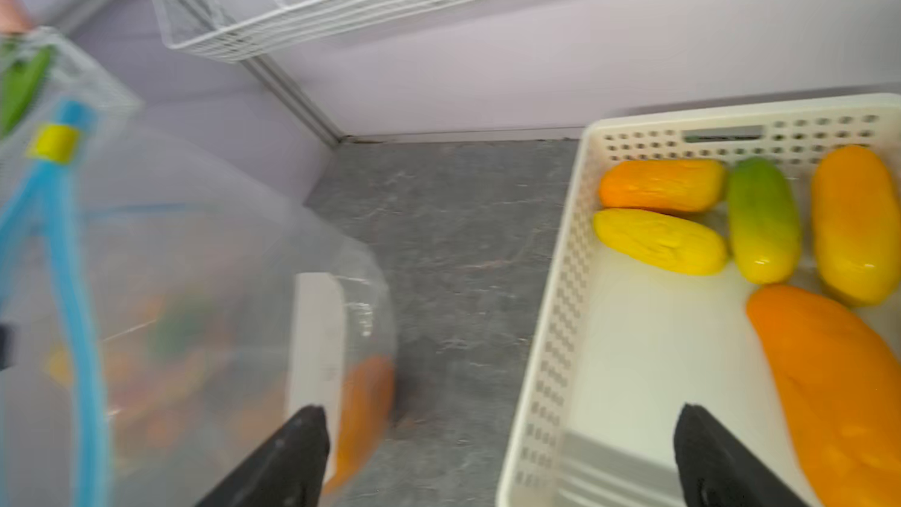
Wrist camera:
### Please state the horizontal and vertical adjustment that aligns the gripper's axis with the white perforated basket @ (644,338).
The gripper should go 0.131 m right and 0.174 m down.

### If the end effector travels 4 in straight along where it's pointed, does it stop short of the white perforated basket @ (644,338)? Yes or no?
Yes

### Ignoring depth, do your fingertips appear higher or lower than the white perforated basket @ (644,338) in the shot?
The fingertips are lower in the shot.

